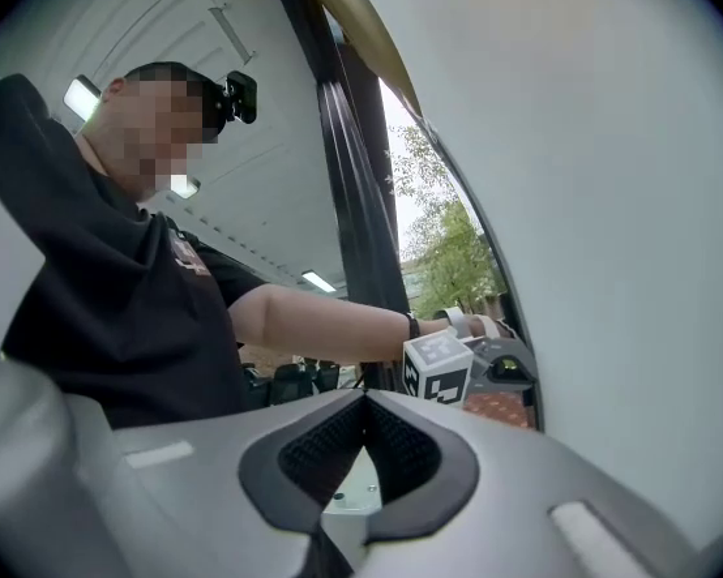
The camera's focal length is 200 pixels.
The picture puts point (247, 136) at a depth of 1.24 metres.
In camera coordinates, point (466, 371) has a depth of 0.18 metres.
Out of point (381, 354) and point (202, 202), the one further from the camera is point (202, 202).
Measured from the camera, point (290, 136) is 1.35 metres away.
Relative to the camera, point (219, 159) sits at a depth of 1.34 metres.
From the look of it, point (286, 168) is 1.68 metres from the camera.
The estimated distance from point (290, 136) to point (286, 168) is 0.36 metres.
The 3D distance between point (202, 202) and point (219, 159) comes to 0.63 metres.
